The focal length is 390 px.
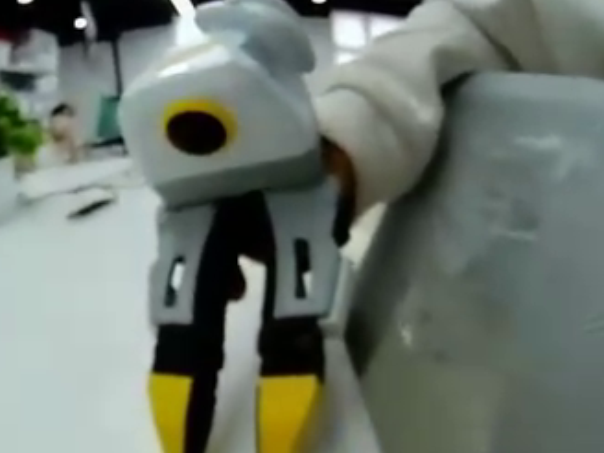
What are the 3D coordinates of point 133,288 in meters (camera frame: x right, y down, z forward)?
(-0.142, 0.050, 0.308)

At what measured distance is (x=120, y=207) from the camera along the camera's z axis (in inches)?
24.48

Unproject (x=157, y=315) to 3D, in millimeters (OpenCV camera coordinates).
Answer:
(-62, 38, 157)

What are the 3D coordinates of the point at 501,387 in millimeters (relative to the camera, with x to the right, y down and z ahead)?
(100, 67, 159)

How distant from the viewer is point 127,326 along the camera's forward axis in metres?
0.247

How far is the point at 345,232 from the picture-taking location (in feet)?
0.562

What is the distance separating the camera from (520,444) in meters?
0.133

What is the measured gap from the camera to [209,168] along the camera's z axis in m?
0.155

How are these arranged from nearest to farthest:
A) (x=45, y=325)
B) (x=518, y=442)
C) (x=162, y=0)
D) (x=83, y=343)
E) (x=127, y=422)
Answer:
(x=518, y=442), (x=127, y=422), (x=83, y=343), (x=45, y=325), (x=162, y=0)

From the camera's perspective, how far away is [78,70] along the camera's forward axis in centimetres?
429.1

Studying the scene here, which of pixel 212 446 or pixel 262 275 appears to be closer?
pixel 212 446

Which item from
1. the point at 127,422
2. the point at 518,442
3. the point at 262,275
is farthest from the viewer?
the point at 262,275

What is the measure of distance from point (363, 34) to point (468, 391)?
5.461 meters

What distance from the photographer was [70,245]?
1.414 feet

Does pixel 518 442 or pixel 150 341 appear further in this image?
pixel 150 341

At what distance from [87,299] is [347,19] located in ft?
17.782

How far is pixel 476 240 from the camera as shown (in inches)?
8.51

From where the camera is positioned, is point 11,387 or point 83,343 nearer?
point 11,387

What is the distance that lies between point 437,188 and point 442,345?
0.105m

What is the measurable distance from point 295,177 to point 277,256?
0.035m

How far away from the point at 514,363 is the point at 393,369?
91 mm

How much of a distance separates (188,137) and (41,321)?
8.46 inches

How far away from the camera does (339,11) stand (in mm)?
4760
